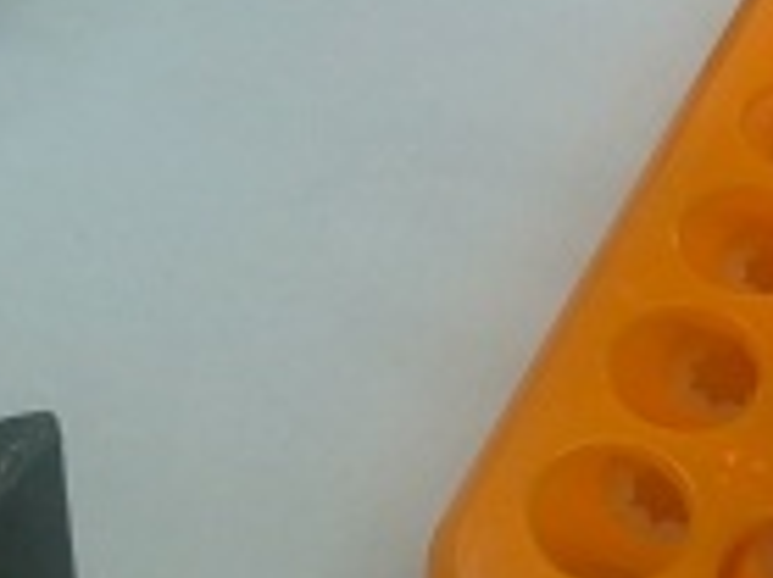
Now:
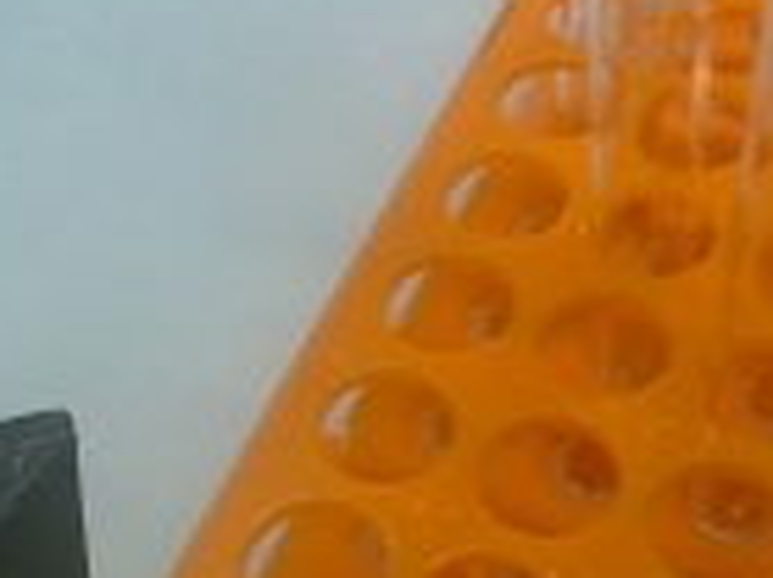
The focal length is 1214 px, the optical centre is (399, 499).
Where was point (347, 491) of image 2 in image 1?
[642, 436]
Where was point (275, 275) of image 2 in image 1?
[494, 202]
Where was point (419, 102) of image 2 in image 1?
[648, 28]
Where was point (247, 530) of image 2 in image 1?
[533, 471]
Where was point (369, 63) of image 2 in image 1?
out of view
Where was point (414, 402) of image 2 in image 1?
[709, 345]
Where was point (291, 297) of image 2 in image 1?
[512, 227]
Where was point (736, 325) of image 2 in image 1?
out of view
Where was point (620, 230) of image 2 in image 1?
out of view
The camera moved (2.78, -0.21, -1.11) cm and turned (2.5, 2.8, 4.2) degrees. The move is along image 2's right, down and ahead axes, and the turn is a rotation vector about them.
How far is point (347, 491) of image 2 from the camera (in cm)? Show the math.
Match in image 1: (642, 436)
Lens distortion: small
Corrected for the turn = (642, 436) rotated by (-2.5, -2.8, -4.2) degrees = (577, 474)
Disparity in x = 577 - 347 = 230 px
Pixels from centre = 577 - 399 = 178 px
Depth = (focal length · move right - pixels from centre · move ahead) / disparity = (1214 · 2.78 - 178 · (-1.11)) / 230 = (3374.92 - (-197.58)) / 230 = 3572.5 / 230 = 15.5 cm
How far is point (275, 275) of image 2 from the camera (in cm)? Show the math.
Match in image 1: (494, 202)
Lens distortion: small
Corrected for the turn = (494, 202) rotated by (-2.5, -2.8, -4.2) degrees = (414, 254)
Disparity in x = 414 - 275 = 139 px
Pixels from centre = 414 - 399 = 15 px
Depth = (focal length · move right - pixels from centre · move ahead) / disparity = (1214 · 2.78 - 15 · (-1.11)) / 139 = (3374.92 - (-16.65)) / 139 = 3391.57 / 139 = 24.4 cm
